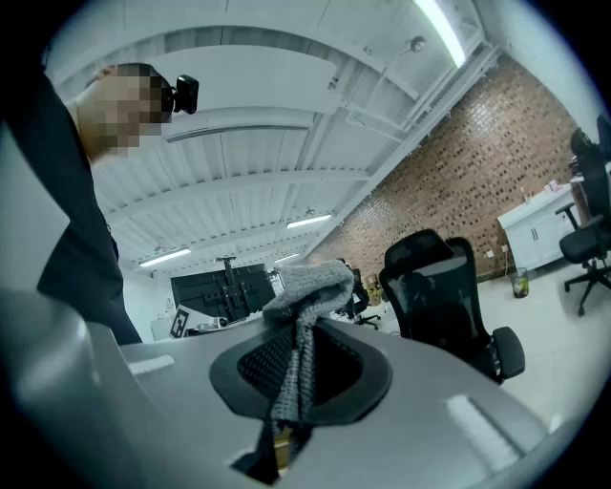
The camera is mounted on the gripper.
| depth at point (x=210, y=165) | 1.56 m |
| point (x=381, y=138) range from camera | 2.11 m |
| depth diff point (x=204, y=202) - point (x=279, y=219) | -1.57 m |
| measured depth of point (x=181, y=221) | 2.18 m |
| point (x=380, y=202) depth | 2.93 m |
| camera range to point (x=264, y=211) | 3.10 m |
